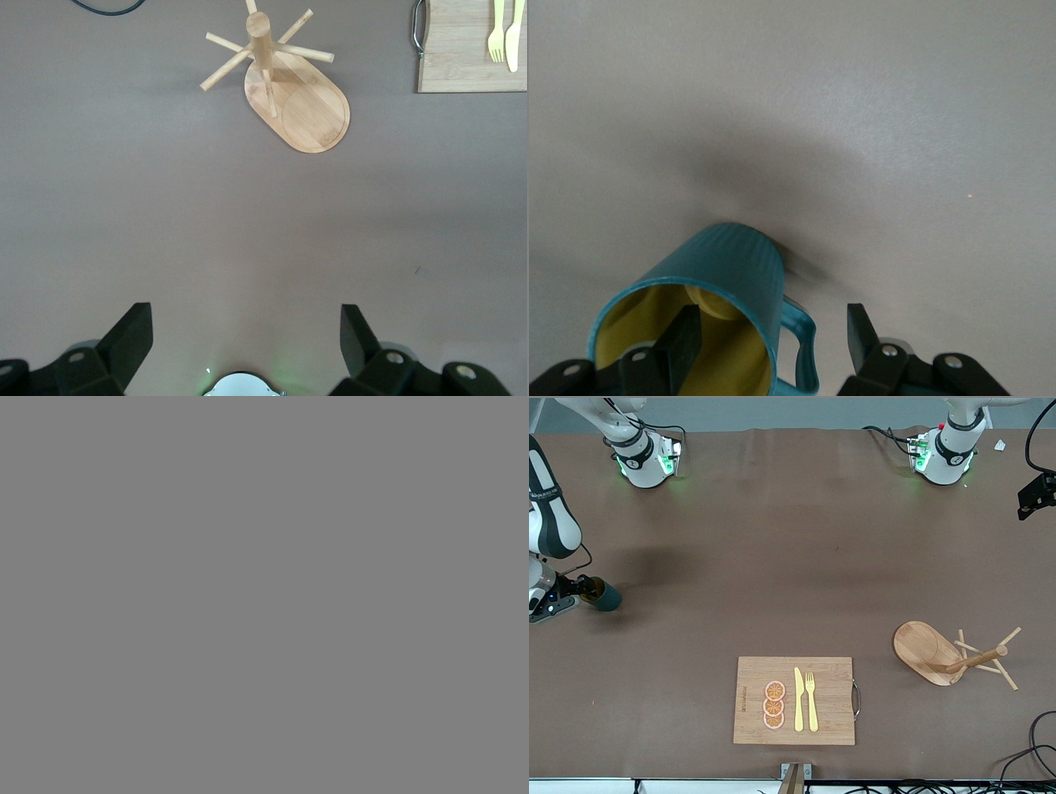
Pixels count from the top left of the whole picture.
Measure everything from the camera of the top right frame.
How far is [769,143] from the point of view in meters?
0.204

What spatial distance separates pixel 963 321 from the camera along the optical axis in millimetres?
221

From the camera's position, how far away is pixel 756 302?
5.80 inches

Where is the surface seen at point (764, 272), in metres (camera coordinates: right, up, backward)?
(-0.017, -0.041, -0.178)

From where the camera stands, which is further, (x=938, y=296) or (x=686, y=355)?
(x=938, y=296)

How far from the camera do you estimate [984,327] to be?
222 millimetres

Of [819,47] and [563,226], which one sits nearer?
[819,47]

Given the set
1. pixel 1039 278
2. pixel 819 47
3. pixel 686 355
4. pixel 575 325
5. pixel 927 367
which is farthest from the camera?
pixel 575 325

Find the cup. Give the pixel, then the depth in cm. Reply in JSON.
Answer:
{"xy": [719, 317], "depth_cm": 22.0}

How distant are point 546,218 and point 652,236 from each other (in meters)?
0.076

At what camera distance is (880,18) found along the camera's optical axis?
18.7cm

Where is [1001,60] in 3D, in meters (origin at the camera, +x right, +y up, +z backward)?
(0.123, 0.083, -0.188)

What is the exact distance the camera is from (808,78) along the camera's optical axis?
0.196 meters

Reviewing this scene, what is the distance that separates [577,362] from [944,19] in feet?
0.787

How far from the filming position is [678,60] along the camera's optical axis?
0.647ft

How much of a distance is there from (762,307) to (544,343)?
0.678 ft

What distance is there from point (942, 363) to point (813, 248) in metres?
0.122

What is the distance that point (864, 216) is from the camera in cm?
21.0
